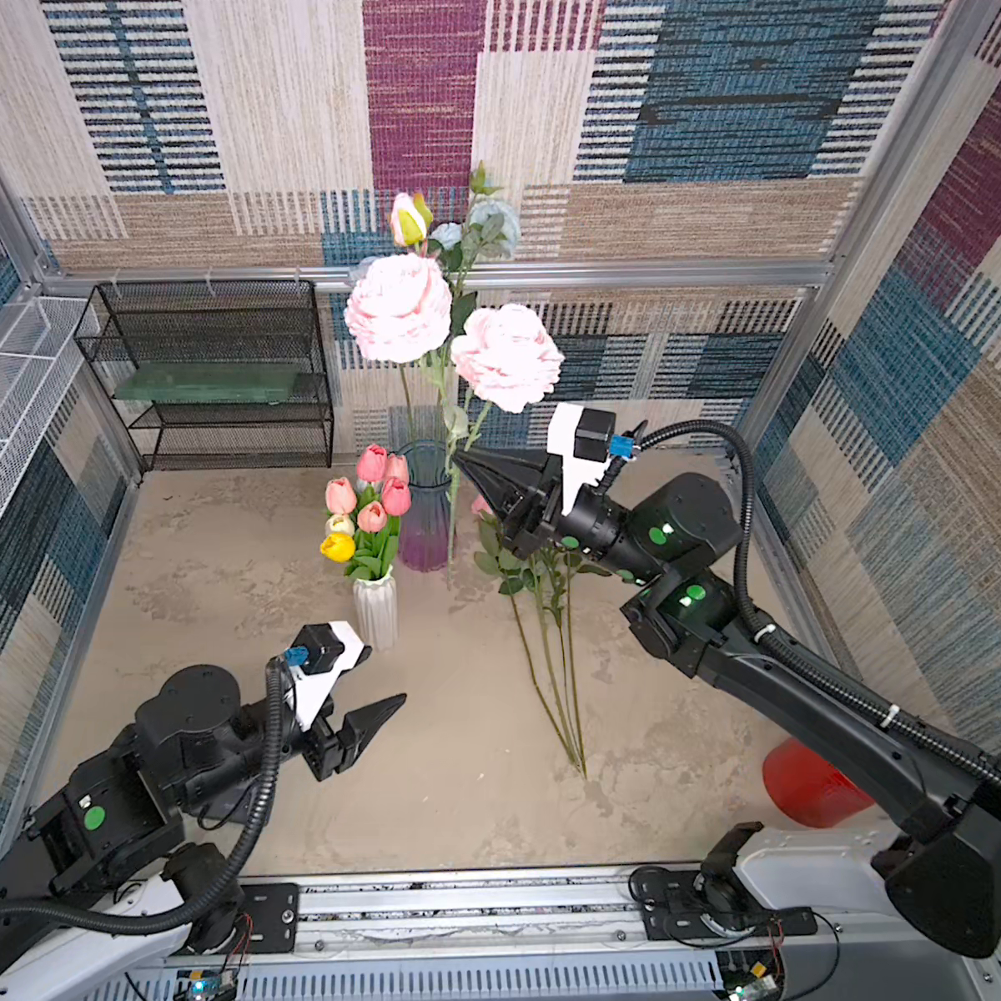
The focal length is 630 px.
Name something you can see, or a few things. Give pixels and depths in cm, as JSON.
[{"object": "green tray on shelf", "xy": [177, 381], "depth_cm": 99.4}, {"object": "black wire mesh shelf", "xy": [204, 374], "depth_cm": 110.3}, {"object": "tulip bunch pink yellow", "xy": [364, 517], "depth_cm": 73.3}]
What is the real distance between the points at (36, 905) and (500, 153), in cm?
92.7
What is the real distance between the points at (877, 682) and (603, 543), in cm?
66.2
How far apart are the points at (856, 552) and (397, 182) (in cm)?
86.9
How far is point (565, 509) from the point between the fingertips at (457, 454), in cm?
10.9
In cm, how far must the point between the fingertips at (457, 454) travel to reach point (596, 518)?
13.4
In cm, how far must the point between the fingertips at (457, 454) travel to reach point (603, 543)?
15.1
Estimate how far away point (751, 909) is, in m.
0.652
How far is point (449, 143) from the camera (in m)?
0.825
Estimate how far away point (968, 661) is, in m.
0.765
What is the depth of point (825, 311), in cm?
99.3
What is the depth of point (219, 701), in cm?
45.8
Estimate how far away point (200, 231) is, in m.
0.911
